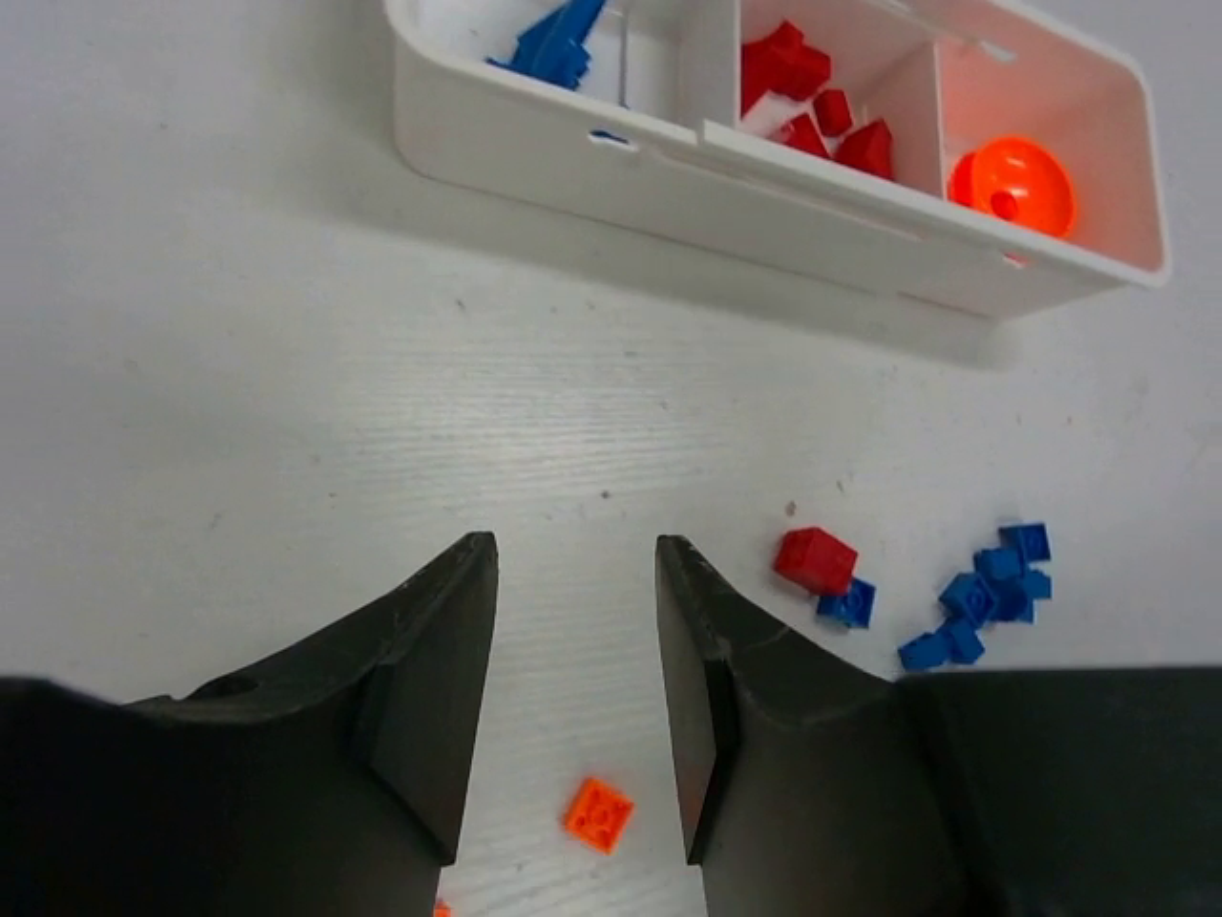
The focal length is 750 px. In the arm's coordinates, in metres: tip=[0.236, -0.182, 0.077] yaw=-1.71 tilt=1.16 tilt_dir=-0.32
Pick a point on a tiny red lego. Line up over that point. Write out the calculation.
Tiny red lego: pixel (816, 562)
Where the gripper would land: (495, 582)
Gap right in the image ≈ 0.103 m
Gap up in the image ≈ 0.008 m
Image right, in the arm's axes = (cos(yaw), sin(yaw)) = (cos(-1.71), sin(-1.71)) = (-0.139, -0.990)
Image up, in the arm's axes = (-sin(yaw), cos(yaw)) = (0.990, -0.139)
Move = gap right · image right + gap up · image up = 0.103 · (-0.139, -0.990) + 0.008 · (0.990, -0.139) = (-0.006, -0.103) m
New position = tip + move = (0.236, -0.182) + (-0.006, -0.103) = (0.230, -0.285) m
Distance to move = √((-0.006)² + (-0.103)²) = 0.103 m
Lined up already (within 0.02 m)? 0.103 ≥ 0.02, so no
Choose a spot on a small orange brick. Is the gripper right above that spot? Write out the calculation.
Small orange brick: pixel (600, 812)
Where the gripper would land: (495, 582)
Gap right in the image ≈ 0.032 m
Gap up in the image ≈ -0.065 m
Image right, in the arm's axes = (cos(yaw), sin(yaw)) = (cos(-1.71), sin(-1.71)) = (-0.139, -0.990)
Image up, in the arm's axes = (-sin(yaw), cos(yaw)) = (0.990, -0.139)
Move = gap right · image right + gap up · image up = 0.032 · (-0.139, -0.990) + (-0.065) · (0.990, -0.139) = (-0.069, -0.023) m
New position = tip + move = (0.236, -0.182) + (-0.069, -0.023) = (0.167, -0.205) m
Distance to move = √((-0.069)² + (-0.023)²) = 0.073 m
Lined up (within 0.02 m)? 0.073 ≥ 0.02, so no
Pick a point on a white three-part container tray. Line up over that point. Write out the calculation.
White three-part container tray: pixel (646, 151)
Where the gripper would land: (495, 582)
Gap right in the image ≈ 0.025 m
Gap up in the image ≈ 0.115 m
Image right, in the arm's axes = (cos(yaw), sin(yaw)) = (cos(-1.71), sin(-1.71)) = (-0.139, -0.990)
Image up, in the arm's axes = (-sin(yaw), cos(yaw)) = (0.990, -0.139)
Move = gap right · image right + gap up · image up = 0.025 · (-0.139, -0.990) + 0.115 · (0.990, -0.139) = (0.110, -0.041) m
New position = tip + move = (0.236, -0.182) + (0.110, -0.041) = (0.346, -0.223) m
Distance to move = √(0.110² + (-0.041)²) = 0.117 m
Lined up already (within 0.02 m)? 0.117 ≥ 0.02, so no
